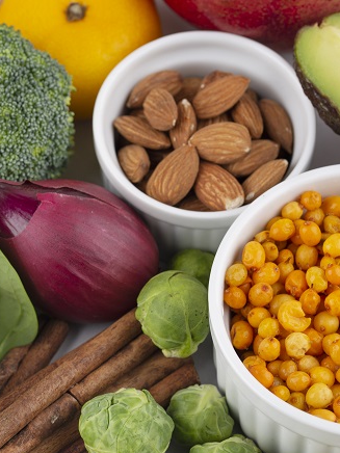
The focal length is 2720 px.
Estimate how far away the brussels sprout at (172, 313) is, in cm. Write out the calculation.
Endpoints: (172, 270), (172, 357)
Real size ≈ 2.9 cm
Size in pixels = 357 − 270 = 87 px
Distance from the camera = focal length × real size / size in pixels = 2720 × 2.9 / 87 = 90.7 cm
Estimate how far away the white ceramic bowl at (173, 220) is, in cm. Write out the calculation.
Endpoints: (120, 198), (280, 55)
Real size ≈ 7.2 cm
Size in pixels = √((280 − 120)² + (198 − 55)²) = 215 px
Distance from the camera = focal length × real size / size in pixels = 2720 × 7.2 / 215 = 91.1 cm
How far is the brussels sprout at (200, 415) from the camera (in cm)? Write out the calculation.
Endpoints: (174, 437), (234, 420)
Real size ≈ 2.1 cm
Size in pixels = √((234 − 174)² + (437 − 420)²) = 62 px
Distance from the camera = focal length × real size / size in pixels = 2720 × 2.1 / 62 = 92.1 cm
